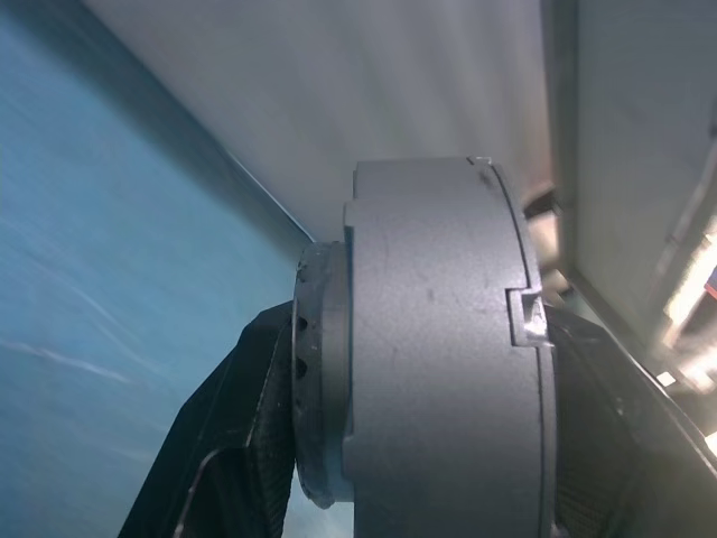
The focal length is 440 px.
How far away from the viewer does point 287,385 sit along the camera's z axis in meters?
0.074

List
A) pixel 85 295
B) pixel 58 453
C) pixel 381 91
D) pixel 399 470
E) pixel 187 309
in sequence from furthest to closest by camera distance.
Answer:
pixel 381 91, pixel 187 309, pixel 85 295, pixel 58 453, pixel 399 470

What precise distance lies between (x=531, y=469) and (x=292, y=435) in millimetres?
38

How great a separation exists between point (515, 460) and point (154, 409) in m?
0.208

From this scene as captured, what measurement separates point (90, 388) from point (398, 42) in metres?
0.537

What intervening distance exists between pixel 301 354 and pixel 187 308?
26.6cm

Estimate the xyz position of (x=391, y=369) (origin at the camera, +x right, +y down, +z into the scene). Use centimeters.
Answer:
(0.5, 1.4, 6.4)

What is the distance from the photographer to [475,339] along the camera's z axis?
0.215 ft

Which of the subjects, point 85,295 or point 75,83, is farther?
point 75,83

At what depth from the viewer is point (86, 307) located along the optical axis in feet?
0.732

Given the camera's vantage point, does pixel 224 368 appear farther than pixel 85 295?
No

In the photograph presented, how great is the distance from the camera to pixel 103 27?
437 millimetres

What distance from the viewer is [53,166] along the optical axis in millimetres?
270

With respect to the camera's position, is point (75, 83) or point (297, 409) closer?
point (297, 409)

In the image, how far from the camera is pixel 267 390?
0.066m

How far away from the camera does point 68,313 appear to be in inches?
8.26

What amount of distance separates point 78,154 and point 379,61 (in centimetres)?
39.9

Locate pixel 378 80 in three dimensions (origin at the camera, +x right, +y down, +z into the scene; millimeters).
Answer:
(26, -260, 596)

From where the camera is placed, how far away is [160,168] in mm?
426

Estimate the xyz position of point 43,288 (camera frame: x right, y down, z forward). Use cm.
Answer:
(-14.8, 0.8, 20.5)

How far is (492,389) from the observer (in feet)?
0.209

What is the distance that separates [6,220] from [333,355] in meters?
0.219

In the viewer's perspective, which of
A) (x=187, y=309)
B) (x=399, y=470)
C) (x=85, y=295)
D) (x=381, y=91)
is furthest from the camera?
(x=381, y=91)
